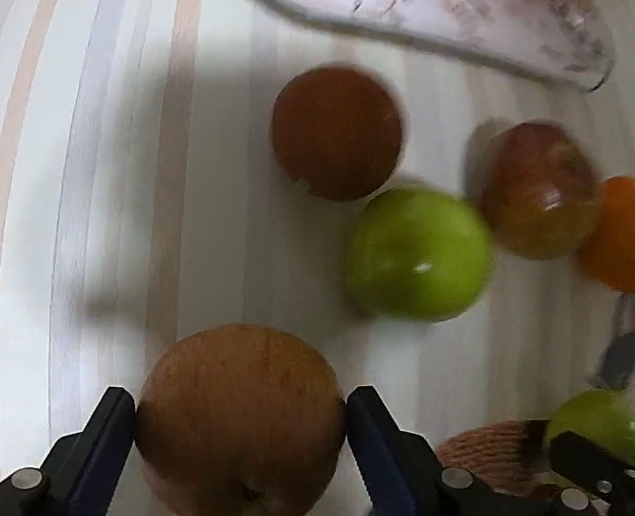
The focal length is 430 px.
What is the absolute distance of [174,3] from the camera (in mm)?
193

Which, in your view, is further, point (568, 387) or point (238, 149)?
point (568, 387)

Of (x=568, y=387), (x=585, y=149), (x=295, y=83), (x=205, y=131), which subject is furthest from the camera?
(x=585, y=149)

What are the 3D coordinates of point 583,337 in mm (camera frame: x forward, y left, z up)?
(217, -162, -43)

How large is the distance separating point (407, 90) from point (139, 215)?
0.149 meters

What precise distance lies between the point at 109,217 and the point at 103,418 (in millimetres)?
111

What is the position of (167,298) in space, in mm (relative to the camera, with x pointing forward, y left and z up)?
(171, 63, -17)

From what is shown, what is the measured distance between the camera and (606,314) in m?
0.224

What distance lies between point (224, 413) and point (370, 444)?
3.4 centimetres

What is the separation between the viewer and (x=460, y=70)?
0.223 metres

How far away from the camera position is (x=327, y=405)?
0.102m

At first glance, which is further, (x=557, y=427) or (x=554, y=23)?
(x=554, y=23)

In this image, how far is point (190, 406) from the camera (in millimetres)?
90

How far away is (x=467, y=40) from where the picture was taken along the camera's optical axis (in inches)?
8.52

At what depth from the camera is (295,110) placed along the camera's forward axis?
0.152 meters

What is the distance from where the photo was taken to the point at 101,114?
0.176 meters

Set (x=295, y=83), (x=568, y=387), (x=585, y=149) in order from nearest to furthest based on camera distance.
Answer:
(x=295, y=83) → (x=568, y=387) → (x=585, y=149)

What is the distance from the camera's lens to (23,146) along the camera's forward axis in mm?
165

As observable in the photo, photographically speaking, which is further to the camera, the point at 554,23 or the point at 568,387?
the point at 554,23

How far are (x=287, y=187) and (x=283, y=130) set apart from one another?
38mm

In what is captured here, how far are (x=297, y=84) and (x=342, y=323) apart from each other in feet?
0.333

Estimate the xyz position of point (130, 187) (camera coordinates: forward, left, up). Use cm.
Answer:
(17.4, 8.2, 3.2)

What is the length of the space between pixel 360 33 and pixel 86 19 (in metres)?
0.150
